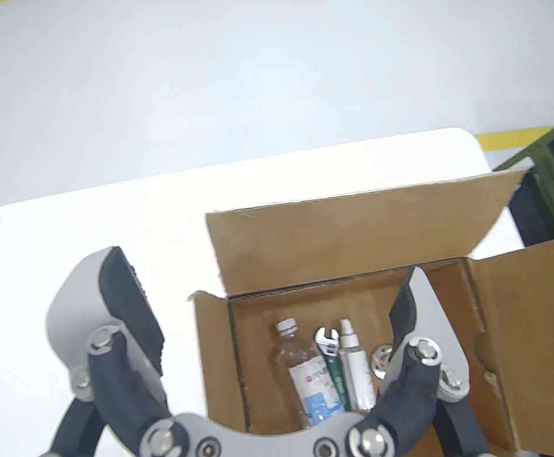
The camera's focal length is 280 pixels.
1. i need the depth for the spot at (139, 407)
The distance from the camera to the spot at (139, 407) is 2.4 in.
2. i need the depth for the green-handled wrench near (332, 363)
The distance from the camera to the green-handled wrench near (332, 363) is 16.3 in.
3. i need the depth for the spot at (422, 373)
The distance from the camera to the spot at (422, 373) is 2.8 in.
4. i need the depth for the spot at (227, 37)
The distance from the camera to the spot at (227, 37) is 57.4 in.
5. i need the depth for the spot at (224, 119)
The distance from the camera to the spot at (224, 119) is 50.7 in.
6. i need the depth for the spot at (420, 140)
The distance from the camera to the spot at (420, 140) is 23.4 in.
